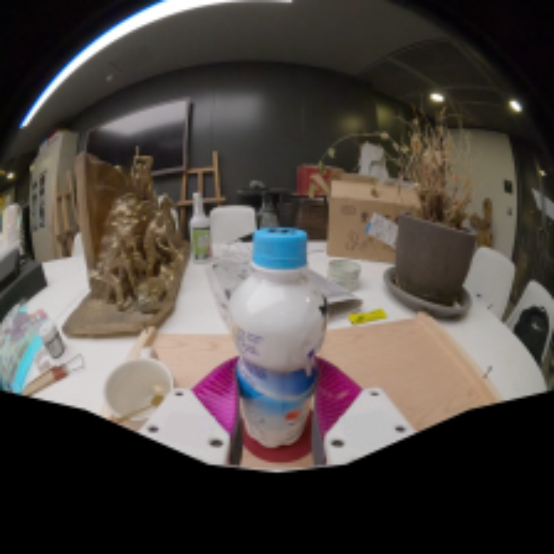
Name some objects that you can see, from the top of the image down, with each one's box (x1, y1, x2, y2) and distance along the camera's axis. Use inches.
1. black television: [84, 99, 190, 176]; 65.0 in
2. bronze sculpture: [64, 148, 188, 336]; 15.9 in
3. wooden easel: [178, 151, 225, 232]; 80.2 in
4. cardboard box: [326, 181, 420, 262]; 26.7 in
5. clear spray bottle: [190, 193, 213, 262]; 25.6 in
6. white chair: [210, 205, 257, 245]; 63.7 in
7. yellow label: [349, 309, 386, 324]; 15.9 in
8. white mug: [104, 349, 173, 420]; 7.1 in

